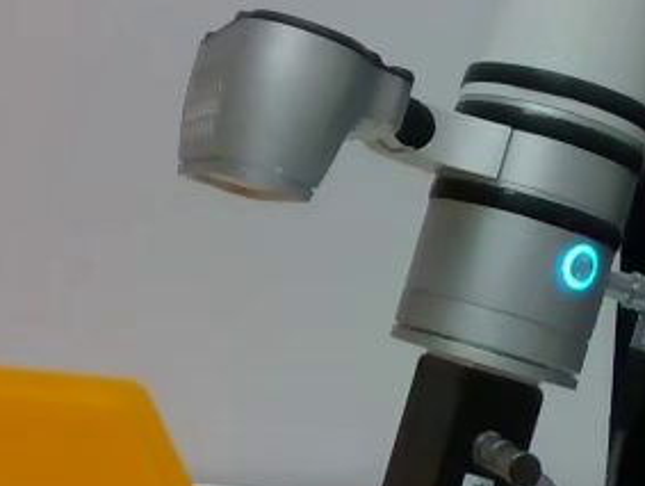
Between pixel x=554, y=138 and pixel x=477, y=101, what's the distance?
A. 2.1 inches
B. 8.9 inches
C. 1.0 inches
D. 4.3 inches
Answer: C.
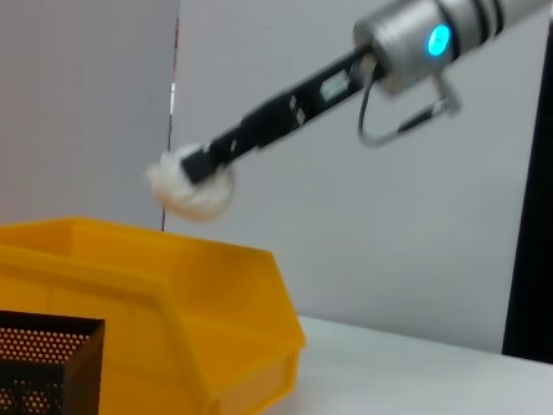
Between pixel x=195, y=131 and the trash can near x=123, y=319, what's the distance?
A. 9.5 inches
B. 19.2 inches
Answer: B.
